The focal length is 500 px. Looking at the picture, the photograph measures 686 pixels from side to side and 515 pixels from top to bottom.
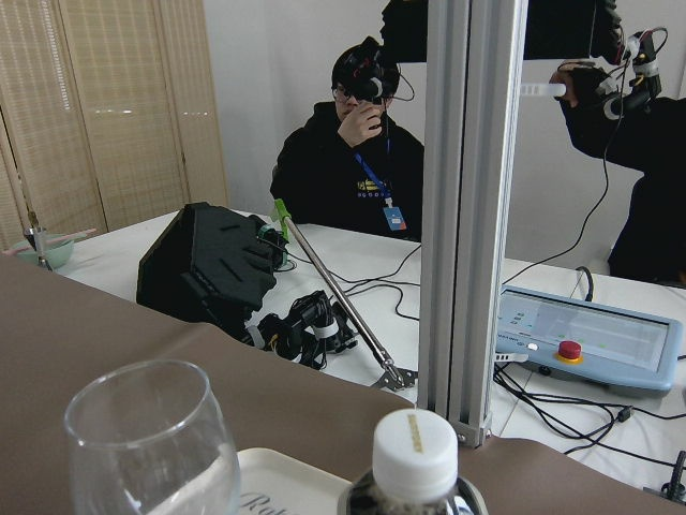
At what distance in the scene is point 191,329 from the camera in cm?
66.6

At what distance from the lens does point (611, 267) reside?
1.366 meters

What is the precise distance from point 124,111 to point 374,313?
1592mm

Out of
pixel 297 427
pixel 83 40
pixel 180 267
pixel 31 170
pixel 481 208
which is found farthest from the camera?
pixel 83 40

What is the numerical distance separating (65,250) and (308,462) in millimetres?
974

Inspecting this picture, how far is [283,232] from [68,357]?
0.625 m

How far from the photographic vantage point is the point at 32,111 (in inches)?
63.72

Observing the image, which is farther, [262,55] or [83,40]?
[262,55]

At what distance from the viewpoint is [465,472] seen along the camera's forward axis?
0.427 m

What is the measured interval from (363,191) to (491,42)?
3.327 feet

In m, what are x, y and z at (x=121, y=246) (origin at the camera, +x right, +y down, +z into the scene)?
(-0.580, -0.025, 1.291)

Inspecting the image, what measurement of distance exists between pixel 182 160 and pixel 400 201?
51.54 inches

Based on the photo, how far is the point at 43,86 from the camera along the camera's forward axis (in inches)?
65.58

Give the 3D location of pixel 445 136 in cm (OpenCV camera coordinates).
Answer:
(7.7, -9.0, 37.6)

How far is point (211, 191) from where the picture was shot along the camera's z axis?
2.502m

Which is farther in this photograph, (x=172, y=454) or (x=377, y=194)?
(x=377, y=194)

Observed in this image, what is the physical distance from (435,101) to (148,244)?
3.622ft

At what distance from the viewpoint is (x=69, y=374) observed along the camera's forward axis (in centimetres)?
59.1

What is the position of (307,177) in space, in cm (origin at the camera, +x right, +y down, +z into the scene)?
(-10.4, -21.8, 137.6)

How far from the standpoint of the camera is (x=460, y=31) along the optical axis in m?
0.341

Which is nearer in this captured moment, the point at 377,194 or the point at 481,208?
the point at 481,208

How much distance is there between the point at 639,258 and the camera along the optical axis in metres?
1.265

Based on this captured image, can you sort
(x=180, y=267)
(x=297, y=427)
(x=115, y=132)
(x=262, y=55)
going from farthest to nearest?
(x=262, y=55) → (x=115, y=132) → (x=180, y=267) → (x=297, y=427)
